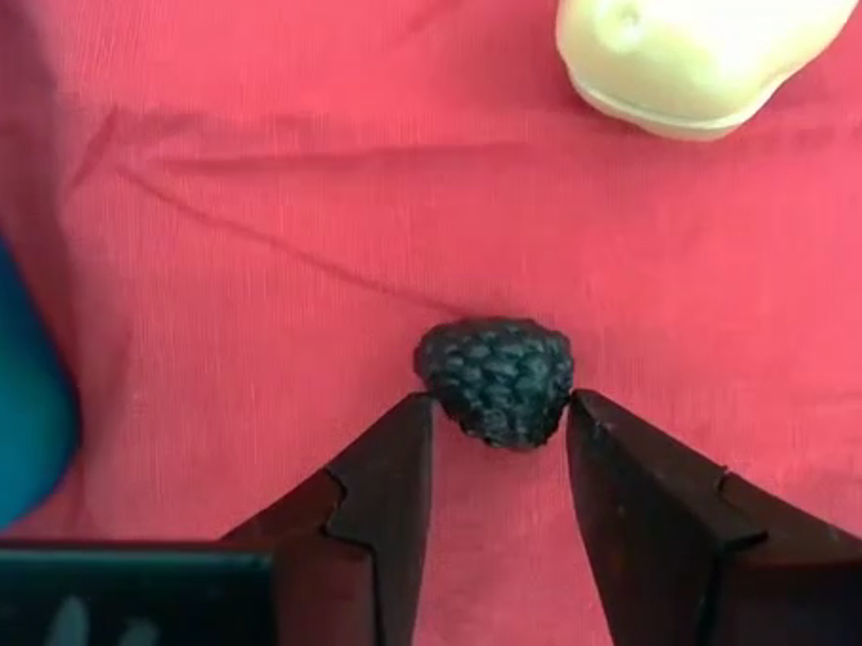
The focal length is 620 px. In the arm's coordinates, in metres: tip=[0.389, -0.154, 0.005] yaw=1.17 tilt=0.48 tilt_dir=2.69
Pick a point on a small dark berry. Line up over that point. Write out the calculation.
Small dark berry: at (496, 380)
Where the gripper would land: (483, 418)
Error right in the image: about 0.000 m
Error up in the image: about 0.007 m
Image right, in the arm's axes = (cos(yaw), sin(yaw)) = (cos(1.17), sin(1.17)) = (0.390, 0.921)
Image up, in the arm's axes = (-sin(yaw), cos(yaw)) = (-0.921, 0.390)
Move = error right * image right + error up * image up = 0.000 * (0.390, 0.921) + 0.007 * (-0.921, 0.390) = (-0.006, 0.003) m
New position = tip + move = (0.389, -0.154) + (-0.006, 0.003) = (0.383, -0.151) m
Length of the move = sqrt((-0.006)^2 + 0.003^2) = 0.007 m
Lined up to begin with (within 0.02 m)? 0.007 < 0.02, so yes
